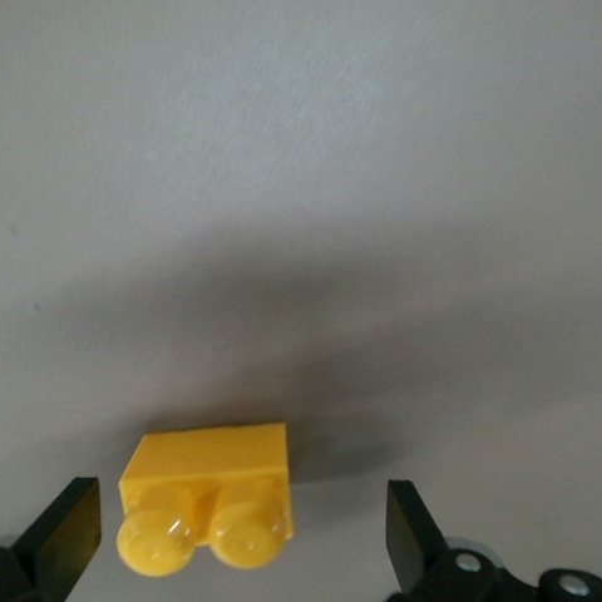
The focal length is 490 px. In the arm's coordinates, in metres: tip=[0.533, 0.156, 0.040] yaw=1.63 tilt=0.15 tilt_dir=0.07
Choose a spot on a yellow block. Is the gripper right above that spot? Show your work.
Yellow block: at (203, 485)
Where the gripper would land: (248, 460)
Error right in the image ≈ -0.016 m
Error up in the image ≈ -0.006 m
Image right, in the arm's axes = (cos(yaw), sin(yaw)) = (cos(1.63), sin(1.63)) = (-0.059, 0.998)
Image up, in the arm's axes = (-sin(yaw), cos(yaw)) = (-0.998, -0.059)
Move = error right · image right + error up · image up = -0.016 · (-0.059, 0.998) + (-0.006) · (-0.998, -0.059) = (0.007, -0.016) m
Goal = tip + move = (0.533, 0.156) + (0.007, -0.016) = (0.540, 0.140) m
Length of the move = √(0.007² + (-0.016)²) = 0.017 m
Lined up (within 0.02 m)? 0.017 < 0.02, so yes
